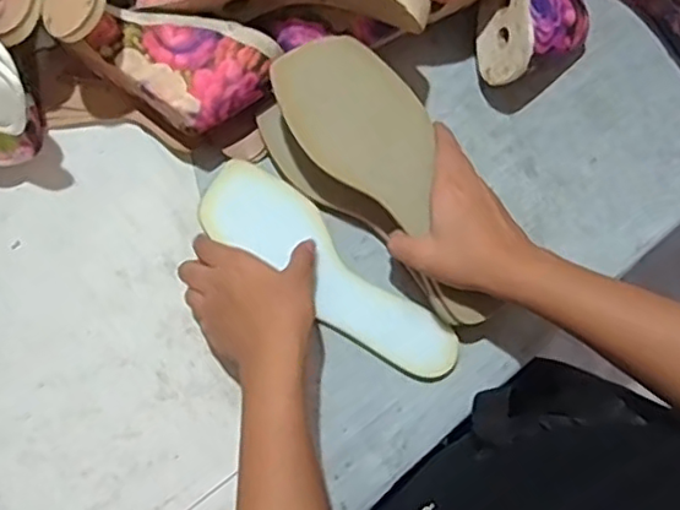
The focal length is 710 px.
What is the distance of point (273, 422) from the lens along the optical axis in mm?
424

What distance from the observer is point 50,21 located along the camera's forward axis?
49.6cm

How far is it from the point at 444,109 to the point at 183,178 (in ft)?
0.741

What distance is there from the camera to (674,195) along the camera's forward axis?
0.587m

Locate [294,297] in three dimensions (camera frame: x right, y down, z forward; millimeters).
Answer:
(-31, 29, 480)

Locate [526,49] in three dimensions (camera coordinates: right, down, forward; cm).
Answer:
(14.3, -15.7, 54.5)

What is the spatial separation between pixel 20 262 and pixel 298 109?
26.1cm

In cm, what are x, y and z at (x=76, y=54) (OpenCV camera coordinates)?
(-21.6, -16.4, 58.4)

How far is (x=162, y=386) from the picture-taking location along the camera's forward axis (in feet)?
1.833

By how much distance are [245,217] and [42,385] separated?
206 mm

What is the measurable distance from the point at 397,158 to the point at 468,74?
12.8 centimetres

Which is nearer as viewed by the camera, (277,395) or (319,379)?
(277,395)

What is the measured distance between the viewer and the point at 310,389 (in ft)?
1.842

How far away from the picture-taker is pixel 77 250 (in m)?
0.577

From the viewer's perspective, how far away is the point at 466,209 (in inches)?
19.55

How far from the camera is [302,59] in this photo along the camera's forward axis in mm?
512

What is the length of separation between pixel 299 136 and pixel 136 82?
0.439 ft

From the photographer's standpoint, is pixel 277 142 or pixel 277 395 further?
pixel 277 142

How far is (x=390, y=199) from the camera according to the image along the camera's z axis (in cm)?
53.1

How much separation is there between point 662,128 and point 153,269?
44.0cm
